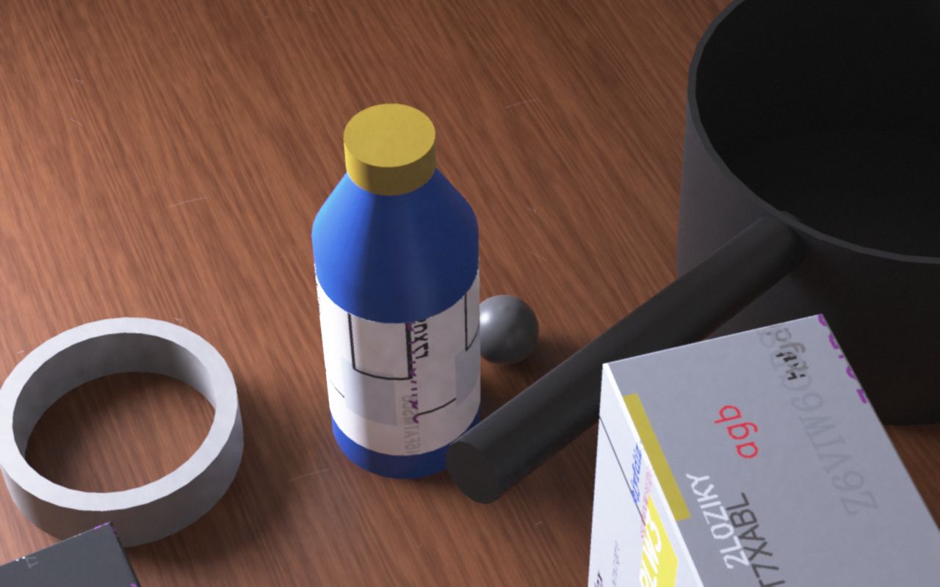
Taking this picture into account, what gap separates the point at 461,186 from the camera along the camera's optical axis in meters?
0.805

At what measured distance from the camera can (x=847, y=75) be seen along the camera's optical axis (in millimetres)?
797

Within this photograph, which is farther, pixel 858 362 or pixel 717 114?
pixel 717 114

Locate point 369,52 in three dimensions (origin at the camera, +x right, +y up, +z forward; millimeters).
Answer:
(-47, 112, 863)

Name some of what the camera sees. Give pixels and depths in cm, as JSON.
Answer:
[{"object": "bottle", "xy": [398, 299], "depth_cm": 62.5}, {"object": "ball", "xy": [507, 329], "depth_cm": 71.8}]

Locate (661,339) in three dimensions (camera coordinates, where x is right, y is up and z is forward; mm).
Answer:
(62, -15, 606)

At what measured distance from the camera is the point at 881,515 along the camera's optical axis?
42.7 cm

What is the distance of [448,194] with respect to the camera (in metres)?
0.627

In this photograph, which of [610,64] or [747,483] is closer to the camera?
[747,483]

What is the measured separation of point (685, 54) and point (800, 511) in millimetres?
462

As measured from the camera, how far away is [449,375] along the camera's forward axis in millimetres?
665

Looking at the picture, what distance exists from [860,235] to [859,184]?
0.099 ft

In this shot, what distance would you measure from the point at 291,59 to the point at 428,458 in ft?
0.811

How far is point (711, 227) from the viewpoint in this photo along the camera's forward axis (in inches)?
27.65

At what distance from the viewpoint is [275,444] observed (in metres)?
0.714

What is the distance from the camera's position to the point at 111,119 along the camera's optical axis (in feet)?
2.741

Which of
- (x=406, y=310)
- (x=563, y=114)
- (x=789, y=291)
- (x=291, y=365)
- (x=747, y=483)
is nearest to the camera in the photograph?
(x=747, y=483)

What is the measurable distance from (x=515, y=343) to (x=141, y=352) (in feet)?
0.482
